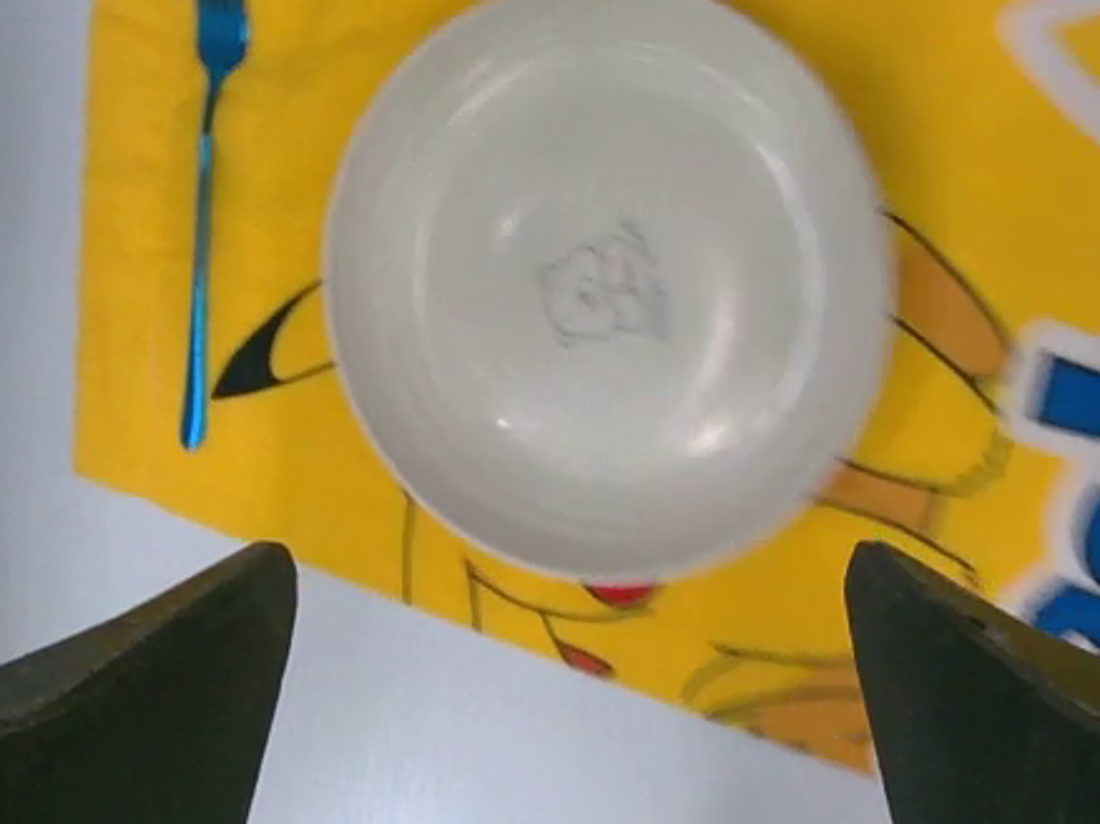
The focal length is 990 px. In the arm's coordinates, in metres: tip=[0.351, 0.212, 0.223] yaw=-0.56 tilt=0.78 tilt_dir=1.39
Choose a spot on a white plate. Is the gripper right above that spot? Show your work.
White plate: pixel (606, 242)
Going straight down, the gripper lands at: (775, 401)
Error right in the image ≈ -0.060 m
Error up in the image ≈ 0.053 m
Image right, in the arm's axes = (cos(yaw), sin(yaw)) = (cos(-0.56), sin(-0.56)) = (0.847, -0.531)
Image up, in the arm's axes = (-sin(yaw), cos(yaw)) = (0.531, 0.847)
Move = error right * image right + error up * image up = -0.060 * (0.847, -0.531) + 0.053 * (0.531, 0.847) = (-0.023, 0.077) m
New position = tip + move = (0.351, 0.212) + (-0.023, 0.077) = (0.328, 0.289) m
Distance to move = sqrt((-0.023)^2 + 0.077^2) = 0.080 m
Lined up (within 0.02 m)? 0.080 >= 0.02, so no
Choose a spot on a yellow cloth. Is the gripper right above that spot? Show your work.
Yellow cloth: pixel (1040, 3)
Going straight down, the gripper lands at: (775, 401)
Error right in the image ≈ 0.074 m
Error up in the image ≈ 0.122 m
Image right, in the arm's axes = (cos(yaw), sin(yaw)) = (cos(-0.56), sin(-0.56)) = (0.847, -0.531)
Image up, in the arm's axes = (-sin(yaw), cos(yaw)) = (0.531, 0.847)
Move = error right * image right + error up * image up = 0.074 * (0.847, -0.531) + 0.122 * (0.531, 0.847) = (0.127, 0.064) m
New position = tip + move = (0.351, 0.212) + (0.127, 0.064) = (0.478, 0.276) m
Distance to move = sqrt(0.127^2 + 0.064^2) = 0.142 m
Lined up (within 0.02 m)? 0.142 >= 0.02, so no
